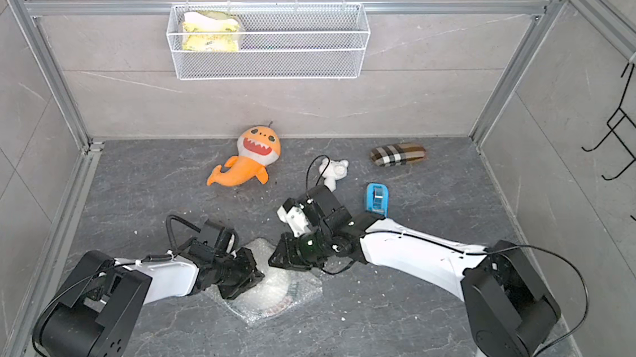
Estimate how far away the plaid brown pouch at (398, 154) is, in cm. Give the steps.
Opposite edges: (368, 154), (427, 154)
True size: about 16.3 cm
Apparent size = 427 - 368 = 59 px
Focal length: about 410 px
Depth = focal length * true size / apparent size = 410 * 16.3 / 59 = 113.3 cm
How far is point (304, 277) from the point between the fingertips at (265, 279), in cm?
8.6
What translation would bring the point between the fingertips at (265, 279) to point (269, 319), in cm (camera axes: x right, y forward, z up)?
0.6, -6.0, -6.9
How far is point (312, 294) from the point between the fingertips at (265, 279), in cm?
10.8
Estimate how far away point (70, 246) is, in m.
1.028
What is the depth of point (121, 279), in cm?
53.0
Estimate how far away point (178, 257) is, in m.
0.669
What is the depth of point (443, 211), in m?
1.073
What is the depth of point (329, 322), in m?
0.885
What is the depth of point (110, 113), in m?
1.204
